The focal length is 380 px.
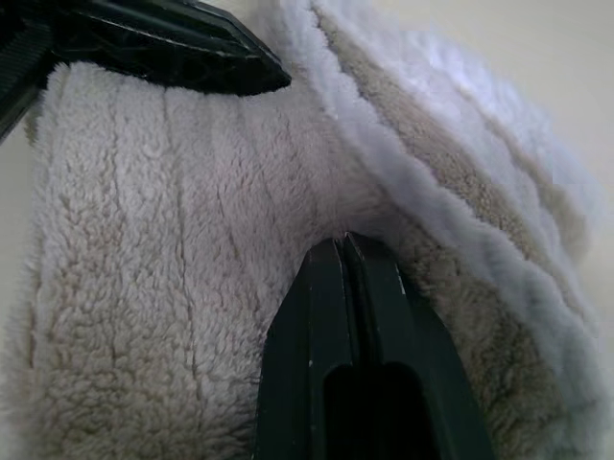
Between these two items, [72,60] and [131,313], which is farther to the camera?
[72,60]

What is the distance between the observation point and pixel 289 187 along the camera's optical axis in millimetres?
96

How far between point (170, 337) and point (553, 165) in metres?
0.09

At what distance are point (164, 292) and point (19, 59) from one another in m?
0.07

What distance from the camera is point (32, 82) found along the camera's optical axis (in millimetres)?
95

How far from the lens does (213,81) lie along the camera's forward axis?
0.361ft

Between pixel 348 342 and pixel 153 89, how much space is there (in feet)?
0.29

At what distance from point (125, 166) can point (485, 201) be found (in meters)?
0.08

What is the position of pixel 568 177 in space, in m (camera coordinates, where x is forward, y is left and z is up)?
(0.089, -0.063, 0.012)

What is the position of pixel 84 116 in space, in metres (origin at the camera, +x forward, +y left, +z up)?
(0.091, 0.052, 0.027)

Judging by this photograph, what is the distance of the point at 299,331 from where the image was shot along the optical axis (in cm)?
6.2

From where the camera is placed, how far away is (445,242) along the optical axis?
3.02 inches

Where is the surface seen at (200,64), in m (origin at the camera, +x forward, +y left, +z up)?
(0.105, 0.029, 0.046)

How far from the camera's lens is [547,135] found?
0.313 ft

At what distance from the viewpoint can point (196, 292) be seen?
0.08 meters

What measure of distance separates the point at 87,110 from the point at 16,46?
1.07 inches

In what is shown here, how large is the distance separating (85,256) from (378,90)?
0.08m

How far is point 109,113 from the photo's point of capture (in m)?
0.09

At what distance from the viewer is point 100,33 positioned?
95mm

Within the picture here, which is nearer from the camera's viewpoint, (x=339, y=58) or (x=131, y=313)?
(x=131, y=313)

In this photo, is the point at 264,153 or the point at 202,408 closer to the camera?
the point at 202,408
